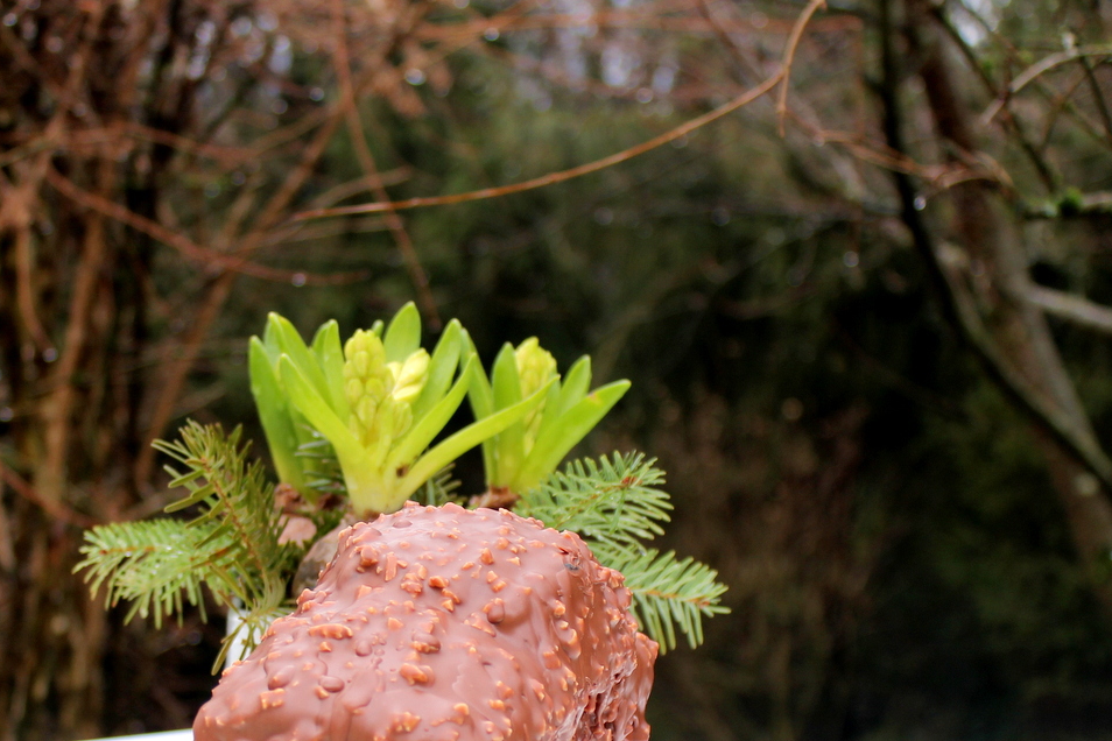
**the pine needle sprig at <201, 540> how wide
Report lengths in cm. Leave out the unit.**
6.9

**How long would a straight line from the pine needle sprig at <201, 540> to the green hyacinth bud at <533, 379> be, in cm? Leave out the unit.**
14.8

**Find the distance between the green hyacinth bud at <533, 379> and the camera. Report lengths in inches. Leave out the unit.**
26.8

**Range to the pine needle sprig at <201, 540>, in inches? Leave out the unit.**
24.4

